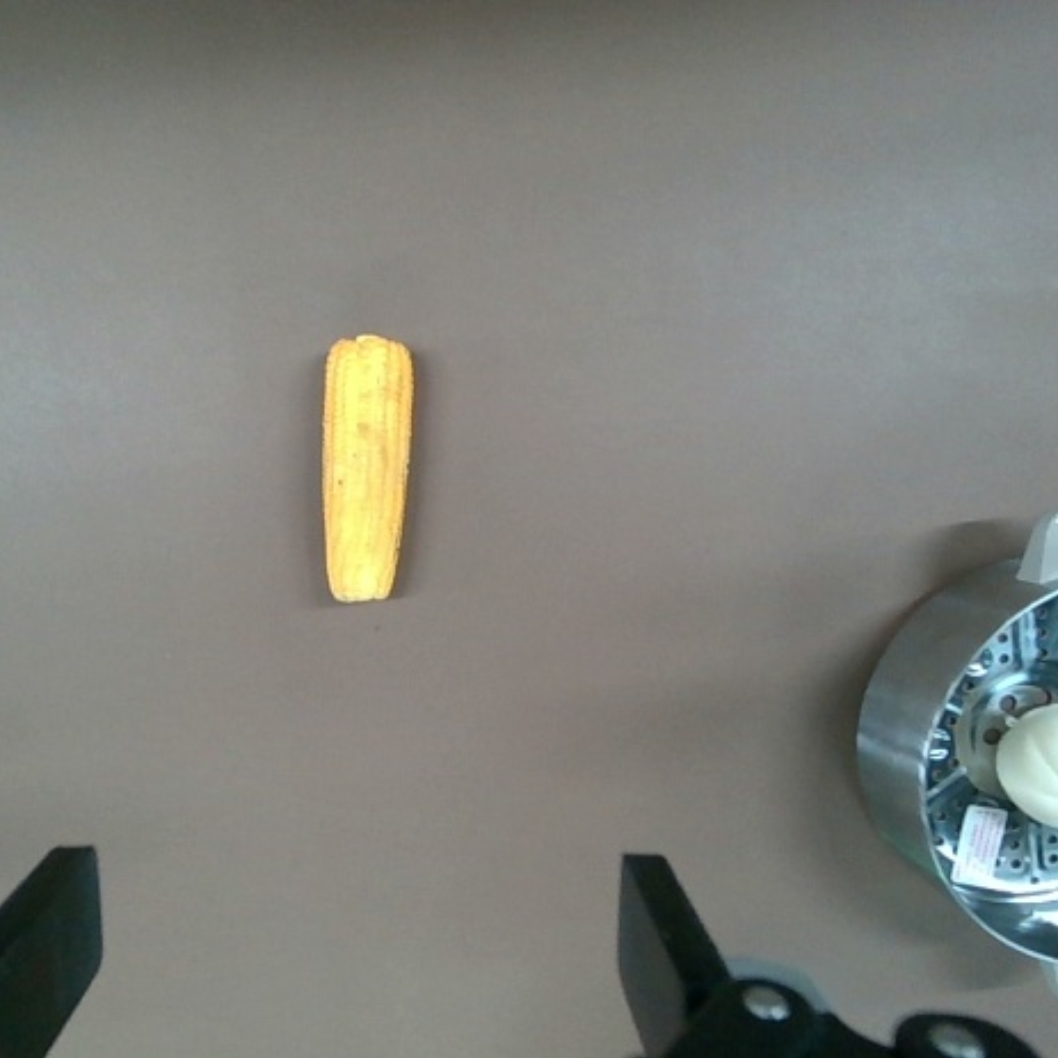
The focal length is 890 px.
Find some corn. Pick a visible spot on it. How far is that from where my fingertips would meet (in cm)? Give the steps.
Where the fingertips would meet: at (368, 874), depth ≈ 16.4 cm
Corn: at (366, 371), depth ≈ 50.2 cm
Ahead = object depth − fingertip depth = 50.2 − 16.4 = 33.8 cm
Right of the fingertips ≈ -2.3 cm
Down from the fingertips ≈ -16.2 cm
Straight-line distance = √(ahead² + right² + down²) = √(33.8² + (-2.3)² + (-16.2)²) = 37.6 cm
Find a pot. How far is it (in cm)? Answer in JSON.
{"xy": [1043, 629], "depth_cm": 57.0}
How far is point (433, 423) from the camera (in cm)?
55.2
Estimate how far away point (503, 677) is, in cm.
57.3
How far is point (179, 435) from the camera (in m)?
0.549
